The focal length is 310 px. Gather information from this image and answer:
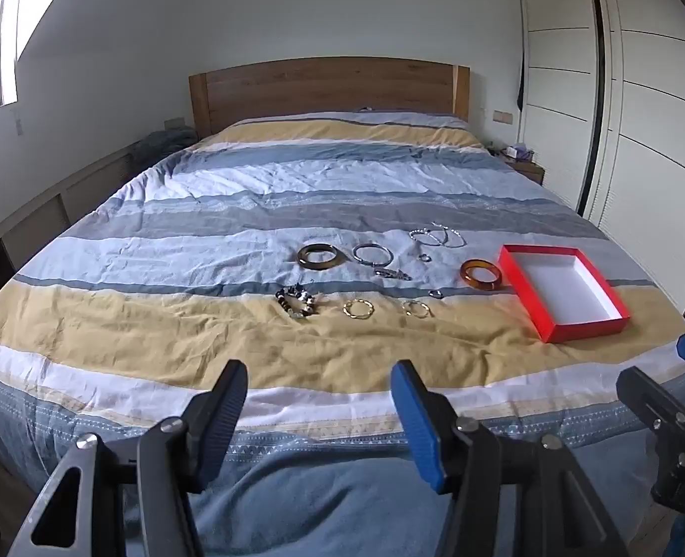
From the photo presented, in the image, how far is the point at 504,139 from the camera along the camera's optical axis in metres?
1.93

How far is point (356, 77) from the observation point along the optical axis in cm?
164.5

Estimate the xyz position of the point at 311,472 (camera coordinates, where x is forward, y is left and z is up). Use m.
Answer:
(0.212, 0.022, -0.157)

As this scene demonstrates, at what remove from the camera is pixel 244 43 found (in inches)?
58.41

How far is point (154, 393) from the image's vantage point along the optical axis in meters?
0.29

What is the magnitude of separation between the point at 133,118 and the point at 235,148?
1014 mm

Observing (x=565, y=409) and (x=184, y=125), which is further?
(x=184, y=125)

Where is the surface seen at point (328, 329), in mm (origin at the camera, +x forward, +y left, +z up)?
(384, 18, -64)

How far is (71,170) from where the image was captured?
1085 millimetres

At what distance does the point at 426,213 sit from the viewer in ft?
2.28

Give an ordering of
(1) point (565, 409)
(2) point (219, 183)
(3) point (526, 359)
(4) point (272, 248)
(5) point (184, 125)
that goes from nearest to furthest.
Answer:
(1) point (565, 409) → (3) point (526, 359) → (4) point (272, 248) → (2) point (219, 183) → (5) point (184, 125)

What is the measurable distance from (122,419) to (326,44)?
2.10 m

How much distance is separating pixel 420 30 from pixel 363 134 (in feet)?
3.25

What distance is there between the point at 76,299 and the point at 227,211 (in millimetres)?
423

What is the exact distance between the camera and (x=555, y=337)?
0.36 meters

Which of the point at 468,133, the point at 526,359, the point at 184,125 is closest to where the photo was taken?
the point at 526,359

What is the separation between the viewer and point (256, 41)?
148.6 cm

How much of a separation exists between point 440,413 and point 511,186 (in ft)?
3.59

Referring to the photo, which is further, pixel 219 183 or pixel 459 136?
pixel 459 136

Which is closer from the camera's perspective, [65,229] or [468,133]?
[65,229]

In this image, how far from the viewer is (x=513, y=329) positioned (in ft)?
1.26

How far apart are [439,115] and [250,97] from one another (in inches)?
47.55

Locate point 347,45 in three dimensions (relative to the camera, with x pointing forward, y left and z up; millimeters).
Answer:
(1551, -61, 1491)
